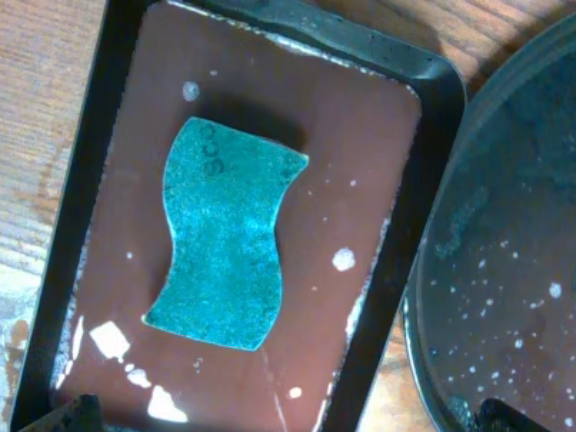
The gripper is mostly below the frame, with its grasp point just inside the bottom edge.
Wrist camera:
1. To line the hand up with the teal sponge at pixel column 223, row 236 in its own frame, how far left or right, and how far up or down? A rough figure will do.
Left 1 inch, down 1 inch
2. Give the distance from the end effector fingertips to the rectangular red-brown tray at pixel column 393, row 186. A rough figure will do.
~9 inches
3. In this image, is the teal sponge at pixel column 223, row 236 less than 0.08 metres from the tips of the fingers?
No
